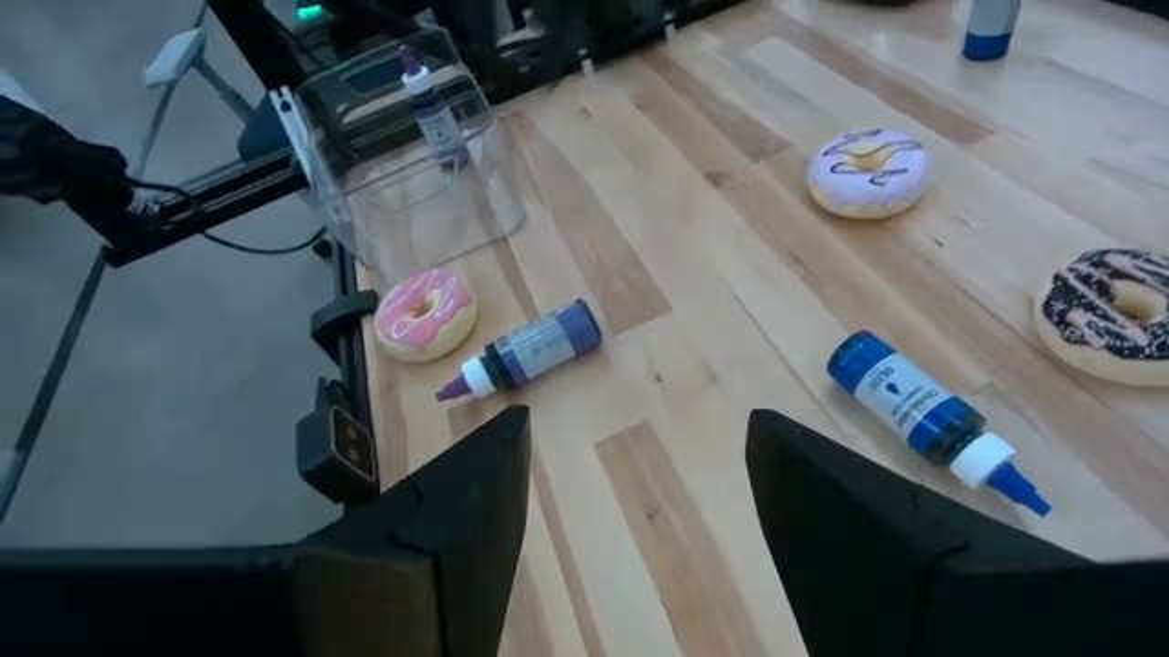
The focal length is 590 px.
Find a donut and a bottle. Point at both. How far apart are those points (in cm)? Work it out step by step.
Donut: pixel (1102, 302), depth ≈ 31.5 cm
Bottle: pixel (919, 409), depth ≈ 30.0 cm
Difference across the image ≈ 12.1 cm
Depth difference = 31.5 - 30.0 = 1.5 cm
Distance = √(difference across the image² + depth difference²) = √(12.1² + 1.5²) = 12.2 cm
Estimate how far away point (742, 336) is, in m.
0.396
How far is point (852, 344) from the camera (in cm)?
33.3
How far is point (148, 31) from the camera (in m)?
3.870
